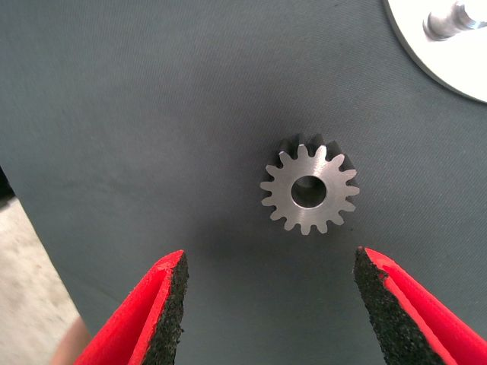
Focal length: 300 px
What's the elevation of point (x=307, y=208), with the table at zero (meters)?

0.02

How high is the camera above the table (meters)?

0.14

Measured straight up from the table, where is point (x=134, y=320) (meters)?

0.09

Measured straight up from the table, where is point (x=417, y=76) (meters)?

0.00

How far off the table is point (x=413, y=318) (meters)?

0.09

